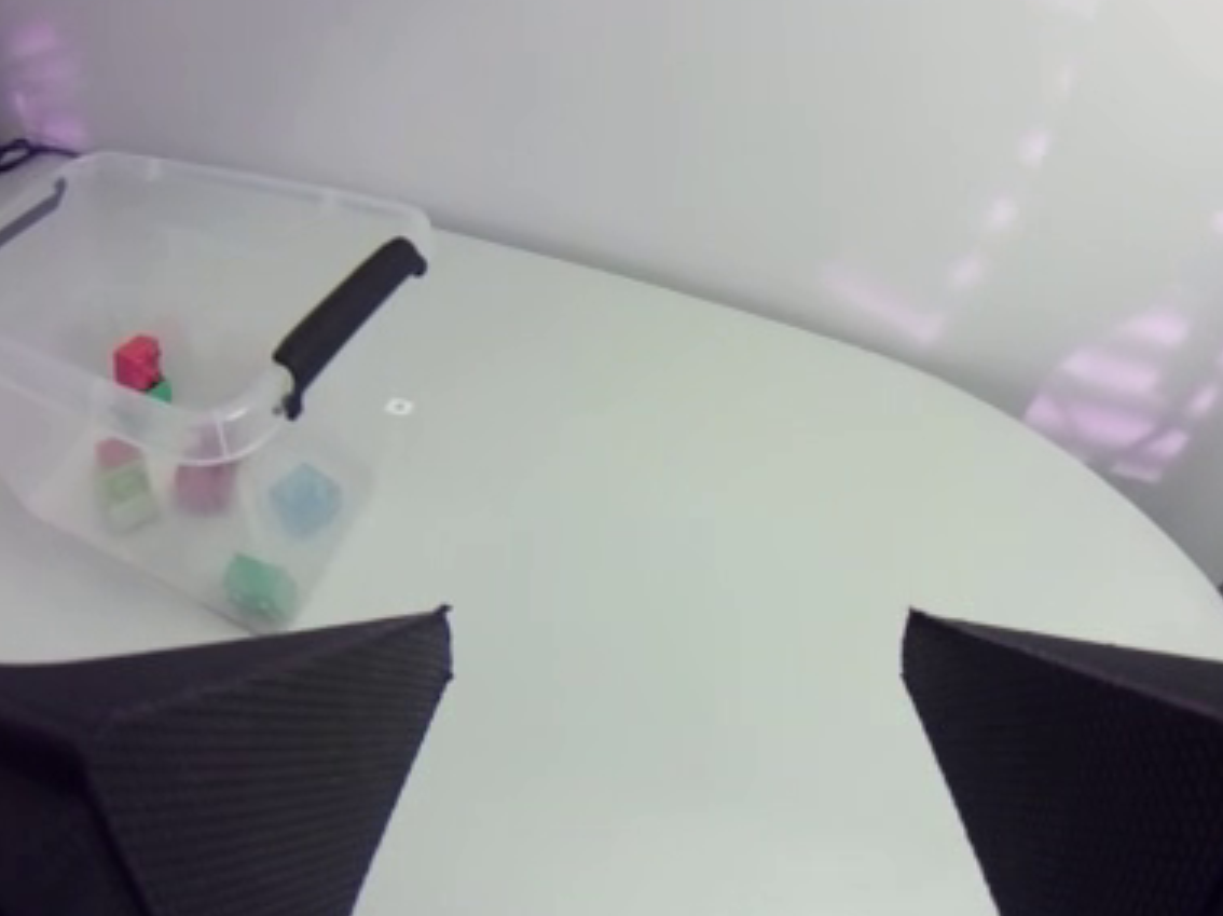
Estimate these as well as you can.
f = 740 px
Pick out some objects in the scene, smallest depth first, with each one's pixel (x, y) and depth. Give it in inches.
- red block: [198, 490], 10.2 in
- green block: [124, 490], 11.2 in
- green block: [260, 590], 12.7 in
- light blue block: [305, 500], 14.8 in
- red block: [137, 364], 15.2 in

